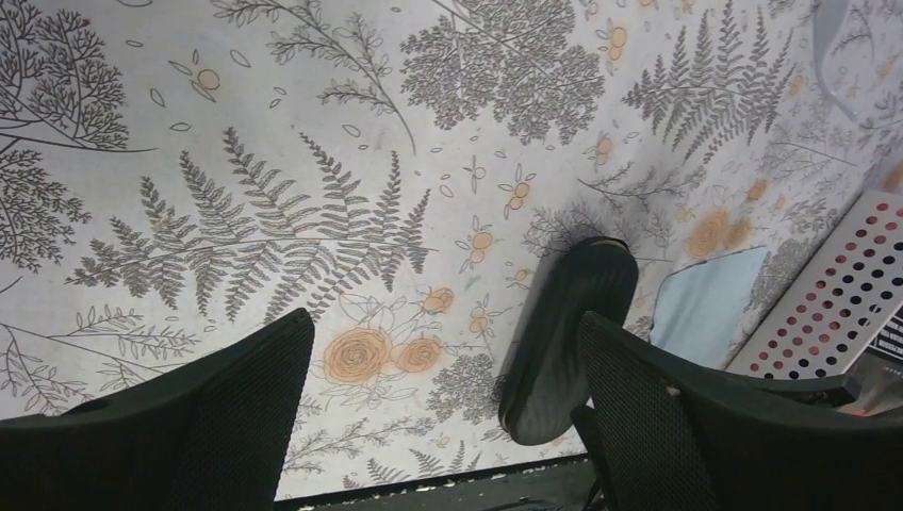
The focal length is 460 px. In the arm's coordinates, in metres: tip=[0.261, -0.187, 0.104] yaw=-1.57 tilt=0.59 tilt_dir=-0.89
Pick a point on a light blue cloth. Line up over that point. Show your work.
Light blue cloth: at (704, 293)
Going straight down, the gripper lands at: (357, 211)
Error right in the picture: about 0.301 m
Error up in the picture: about -0.134 m
Picture right, in the arm's axes = (cos(yaw), sin(yaw)) = (cos(-1.57), sin(-1.57)) = (0.001, -1.000)
Picture up, in the arm's axes = (-sin(yaw), cos(yaw)) = (1.000, 0.001)
Move = error right * picture right + error up * picture up = 0.301 * (0.001, -1.000) + (-0.134) * (1.000, 0.001) = (-0.134, -0.301) m
New position = tip + move = (0.261, -0.187) + (-0.134, -0.301) = (0.127, -0.488) m
Length of the move = sqrt((-0.134)^2 + (-0.301)^2) = 0.329 m
Lined up already (within 0.02 m)? 0.329 >= 0.02, so no
